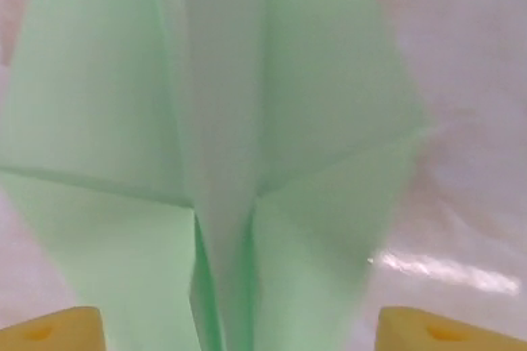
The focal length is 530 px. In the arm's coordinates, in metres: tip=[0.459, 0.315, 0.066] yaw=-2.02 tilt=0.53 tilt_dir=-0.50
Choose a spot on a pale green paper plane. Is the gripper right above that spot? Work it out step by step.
Pale green paper plane: pixel (212, 128)
Going straight down, the gripper lands at: (234, 276)
Gap right in the picture ~ -0.006 m
Gap up in the picture ~ 0.040 m
Picture right, in the arm's axes = (cos(yaw), sin(yaw)) = (cos(-2.02), sin(-2.02)) = (-0.434, -0.901)
Picture up, in the arm's axes = (-sin(yaw), cos(yaw)) = (0.901, -0.434)
Move = gap right * picture right + gap up * picture up = -0.006 * (-0.434, -0.901) + 0.040 * (0.901, -0.434) = (0.039, -0.012) m
Goal = tip + move = (0.459, 0.315) + (0.039, -0.012) = (0.498, 0.303) m
Length of the move = sqrt(0.039**2 + (-0.012)**2) = 0.041 m
Lined up (within 0.02 m)? 0.041 >= 0.02, so no
